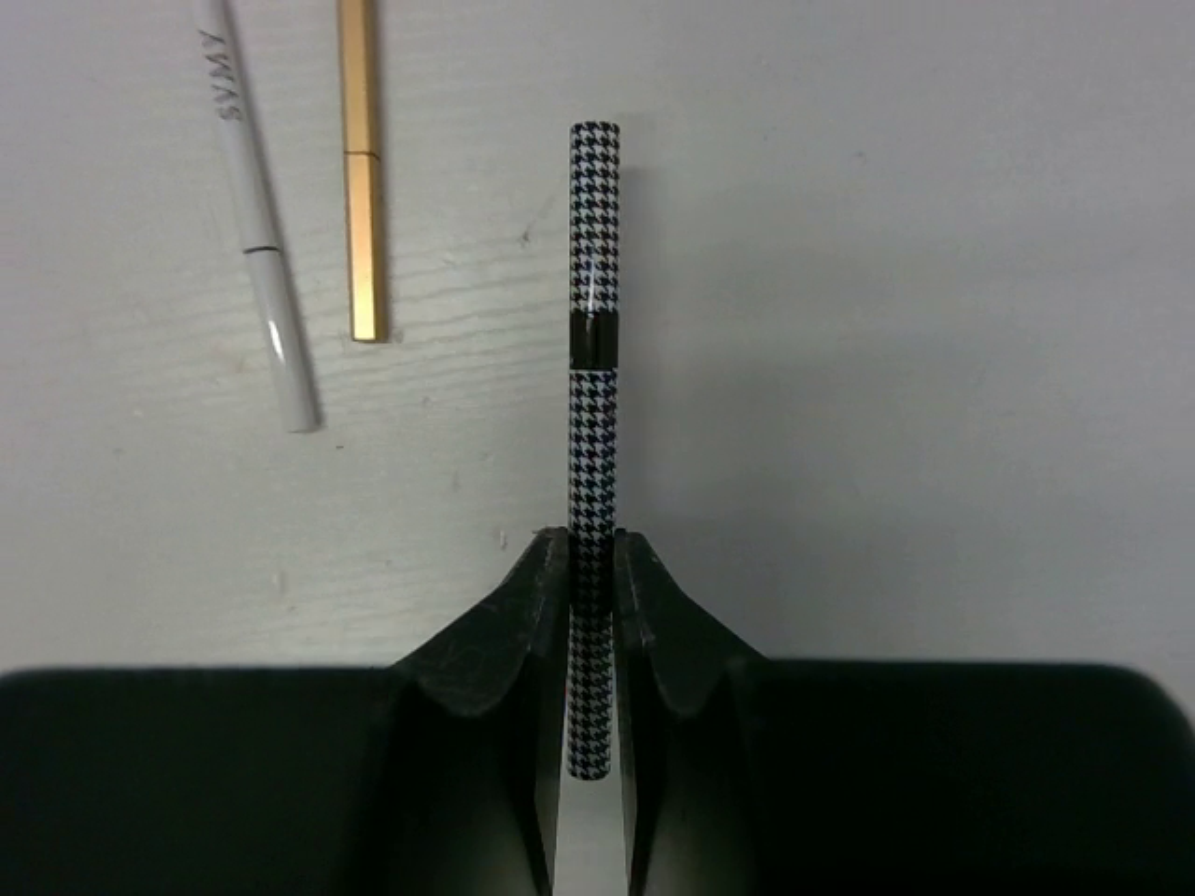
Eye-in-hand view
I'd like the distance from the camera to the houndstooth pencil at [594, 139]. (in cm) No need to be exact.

13 cm

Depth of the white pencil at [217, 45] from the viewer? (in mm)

157 mm

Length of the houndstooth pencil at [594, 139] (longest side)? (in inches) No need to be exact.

5 in

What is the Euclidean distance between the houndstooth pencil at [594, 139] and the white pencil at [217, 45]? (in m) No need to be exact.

0.09 m

